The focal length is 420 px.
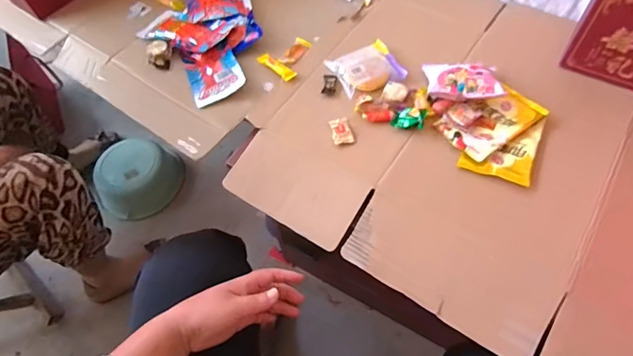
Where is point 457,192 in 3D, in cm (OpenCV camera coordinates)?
(20.5, 2.1, 60.7)

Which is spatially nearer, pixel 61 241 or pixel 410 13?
pixel 61 241

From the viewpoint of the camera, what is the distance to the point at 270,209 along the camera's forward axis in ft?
2.108

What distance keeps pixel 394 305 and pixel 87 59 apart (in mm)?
847

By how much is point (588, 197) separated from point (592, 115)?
0.523ft

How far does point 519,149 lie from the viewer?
24.92 inches

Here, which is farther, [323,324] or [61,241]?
[323,324]

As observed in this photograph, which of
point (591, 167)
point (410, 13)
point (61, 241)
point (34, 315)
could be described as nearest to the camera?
point (591, 167)

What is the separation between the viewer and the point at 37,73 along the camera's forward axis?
1.275m

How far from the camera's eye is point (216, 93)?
0.733m

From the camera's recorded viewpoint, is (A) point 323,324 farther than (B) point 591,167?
Yes

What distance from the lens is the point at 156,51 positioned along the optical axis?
2.561ft

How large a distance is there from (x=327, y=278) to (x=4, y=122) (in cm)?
76.6

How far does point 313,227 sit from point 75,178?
0.421m

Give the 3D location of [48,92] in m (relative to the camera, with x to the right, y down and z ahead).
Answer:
(-0.838, -0.267, 1.310)

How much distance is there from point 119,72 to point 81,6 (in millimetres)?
271

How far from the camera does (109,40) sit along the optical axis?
2.727ft

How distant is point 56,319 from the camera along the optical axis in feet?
3.285

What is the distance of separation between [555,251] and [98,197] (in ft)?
3.543

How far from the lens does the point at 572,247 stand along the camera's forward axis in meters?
0.547

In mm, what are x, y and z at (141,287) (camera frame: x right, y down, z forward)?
(-236, 147, 563)

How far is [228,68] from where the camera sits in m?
0.751

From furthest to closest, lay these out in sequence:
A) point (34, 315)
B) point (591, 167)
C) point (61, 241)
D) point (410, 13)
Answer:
point (34, 315), point (410, 13), point (61, 241), point (591, 167)
